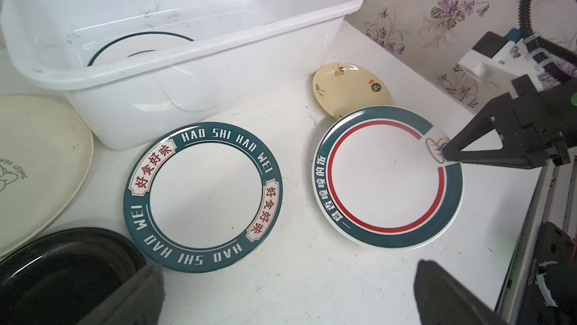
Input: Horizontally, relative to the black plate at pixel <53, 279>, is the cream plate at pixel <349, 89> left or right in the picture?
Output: right
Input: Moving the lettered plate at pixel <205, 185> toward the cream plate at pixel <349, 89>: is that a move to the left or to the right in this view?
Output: right
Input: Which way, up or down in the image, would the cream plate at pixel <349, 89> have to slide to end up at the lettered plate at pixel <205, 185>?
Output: down
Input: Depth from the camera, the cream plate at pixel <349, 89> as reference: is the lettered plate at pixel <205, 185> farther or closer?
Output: closer
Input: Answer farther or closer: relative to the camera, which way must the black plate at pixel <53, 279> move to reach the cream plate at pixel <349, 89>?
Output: farther
